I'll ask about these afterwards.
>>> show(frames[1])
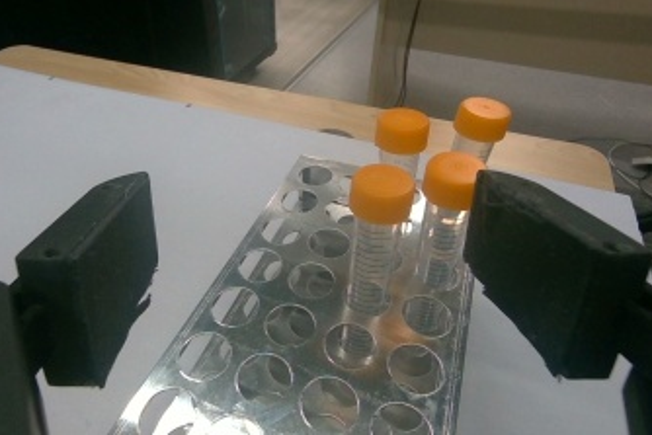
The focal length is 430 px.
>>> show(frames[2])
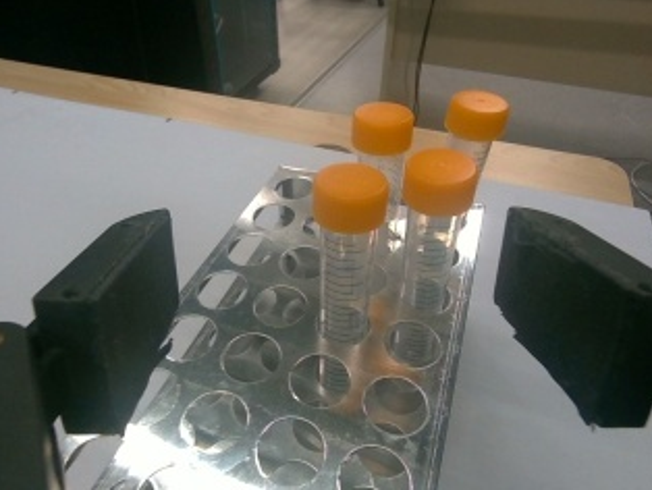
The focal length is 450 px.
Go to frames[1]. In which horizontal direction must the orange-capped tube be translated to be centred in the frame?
left
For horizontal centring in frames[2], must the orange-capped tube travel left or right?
left
